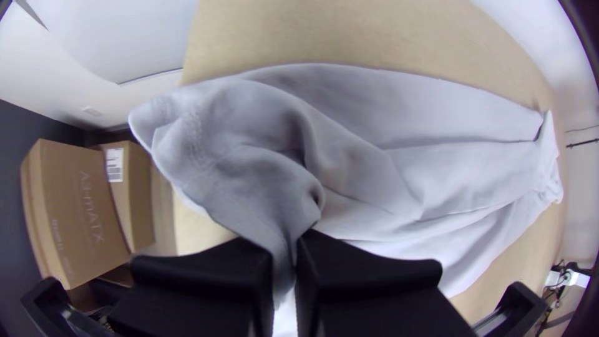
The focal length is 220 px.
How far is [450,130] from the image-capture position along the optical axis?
0.469 feet

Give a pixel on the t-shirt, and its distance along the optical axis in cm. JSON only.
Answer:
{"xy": [374, 150], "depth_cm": 13.0}

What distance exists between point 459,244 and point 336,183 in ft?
0.442

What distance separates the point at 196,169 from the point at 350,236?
3.94 inches

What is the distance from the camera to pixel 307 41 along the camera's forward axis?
14.5 centimetres

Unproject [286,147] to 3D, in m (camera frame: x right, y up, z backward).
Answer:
(0.000, 0.013, -0.121)

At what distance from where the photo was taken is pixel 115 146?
0.772 metres

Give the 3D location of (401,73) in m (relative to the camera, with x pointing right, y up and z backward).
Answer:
(0.091, 0.077, -0.140)

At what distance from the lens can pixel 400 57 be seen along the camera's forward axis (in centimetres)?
15.2

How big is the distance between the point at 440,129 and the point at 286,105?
0.129 m

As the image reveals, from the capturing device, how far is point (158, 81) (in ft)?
1.841

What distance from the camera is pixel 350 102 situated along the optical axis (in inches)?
5.25

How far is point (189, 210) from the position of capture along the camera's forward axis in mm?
128

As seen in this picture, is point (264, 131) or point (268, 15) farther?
point (268, 15)

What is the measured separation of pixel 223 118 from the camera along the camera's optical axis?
112 mm

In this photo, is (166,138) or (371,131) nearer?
(166,138)

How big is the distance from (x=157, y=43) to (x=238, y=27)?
0.387 meters
